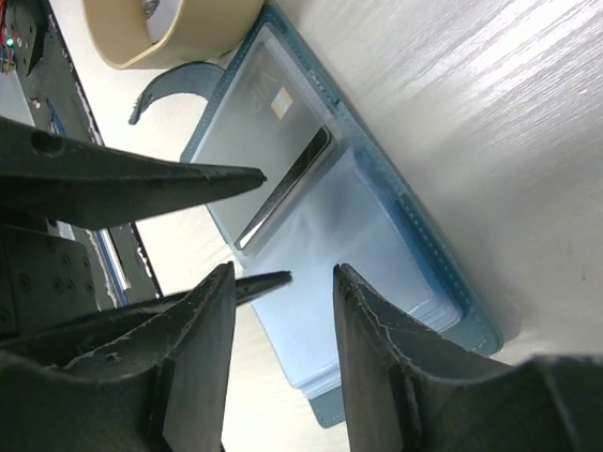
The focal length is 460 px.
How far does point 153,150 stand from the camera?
11.38 inches

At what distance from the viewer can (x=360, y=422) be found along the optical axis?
0.309ft

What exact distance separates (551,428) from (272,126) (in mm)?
173

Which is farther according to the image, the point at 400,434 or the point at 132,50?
the point at 132,50

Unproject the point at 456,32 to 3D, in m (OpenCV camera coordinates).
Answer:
(0.047, -0.058, 0.139)

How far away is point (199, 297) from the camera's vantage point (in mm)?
111

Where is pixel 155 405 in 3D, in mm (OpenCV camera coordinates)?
(-19, 24, 60)

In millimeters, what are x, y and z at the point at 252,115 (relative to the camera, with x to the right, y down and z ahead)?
(-22, -49, 202)

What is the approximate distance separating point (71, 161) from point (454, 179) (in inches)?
4.69

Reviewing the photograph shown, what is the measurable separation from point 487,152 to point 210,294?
9.1 centimetres

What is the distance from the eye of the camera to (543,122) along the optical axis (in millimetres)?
128

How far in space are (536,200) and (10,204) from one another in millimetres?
155

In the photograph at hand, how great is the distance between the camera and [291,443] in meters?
0.24

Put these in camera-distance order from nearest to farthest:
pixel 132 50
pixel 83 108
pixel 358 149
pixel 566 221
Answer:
pixel 566 221 < pixel 358 149 < pixel 132 50 < pixel 83 108

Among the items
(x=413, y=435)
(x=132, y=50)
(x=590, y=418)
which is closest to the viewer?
(x=590, y=418)

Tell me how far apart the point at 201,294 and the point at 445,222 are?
8.5 centimetres

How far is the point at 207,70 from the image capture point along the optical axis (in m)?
0.21

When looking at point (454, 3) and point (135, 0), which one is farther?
point (135, 0)

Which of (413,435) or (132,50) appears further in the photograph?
(132,50)

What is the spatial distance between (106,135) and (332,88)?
0.740ft

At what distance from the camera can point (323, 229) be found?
182 millimetres

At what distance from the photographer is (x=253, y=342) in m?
0.25

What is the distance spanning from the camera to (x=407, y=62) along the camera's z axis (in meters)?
0.15
